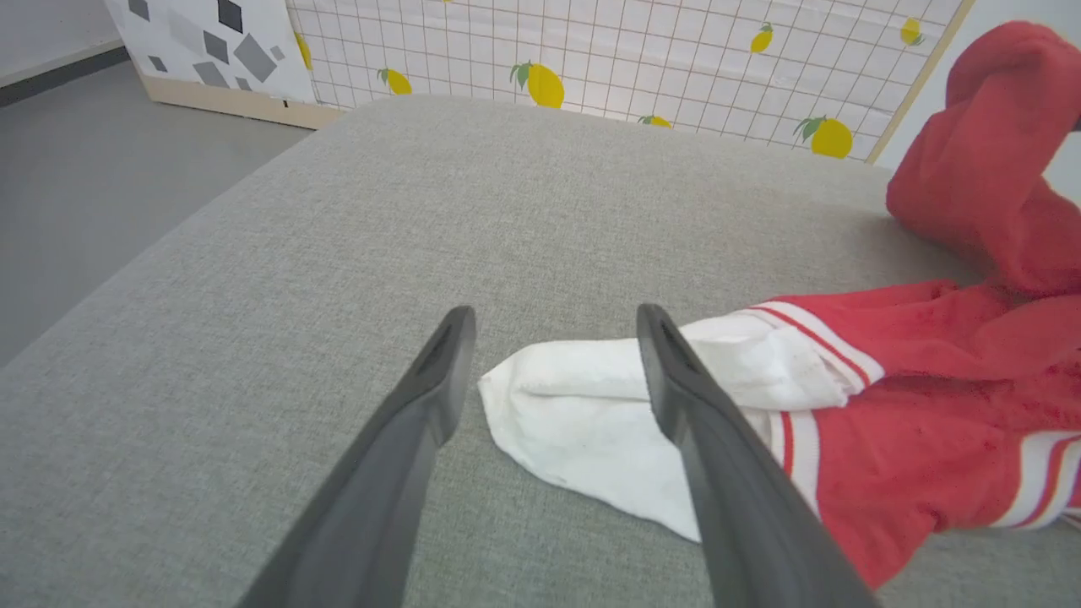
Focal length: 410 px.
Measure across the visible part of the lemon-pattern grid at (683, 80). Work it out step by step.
Real size ≈ 122.8 cm
Edge pixels: (312, 80), (915, 80)
Size in the image = 915 − 312 = 603 px
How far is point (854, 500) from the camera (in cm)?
13.2
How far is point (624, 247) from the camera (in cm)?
23.1
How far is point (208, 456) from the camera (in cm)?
14.4
